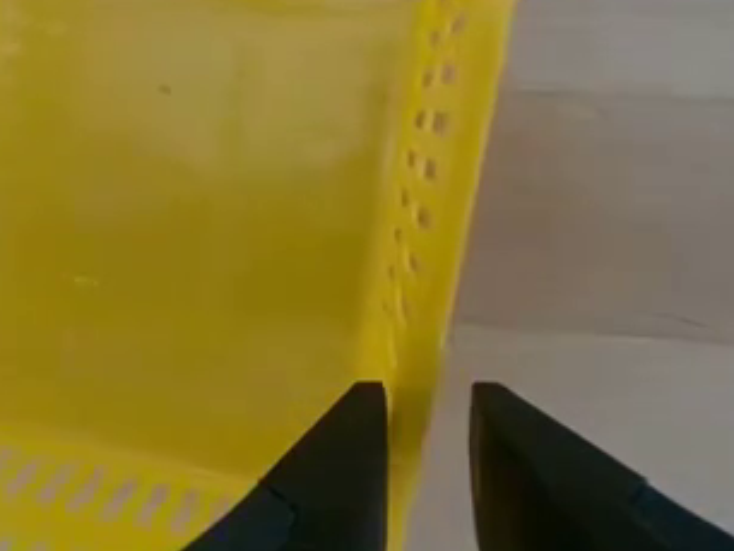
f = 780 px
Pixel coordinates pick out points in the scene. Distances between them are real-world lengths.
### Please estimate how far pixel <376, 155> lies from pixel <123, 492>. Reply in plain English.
8.8cm

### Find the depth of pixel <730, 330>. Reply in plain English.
About 15.2cm.

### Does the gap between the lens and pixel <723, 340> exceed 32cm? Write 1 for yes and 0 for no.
0

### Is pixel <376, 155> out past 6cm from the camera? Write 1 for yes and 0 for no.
1

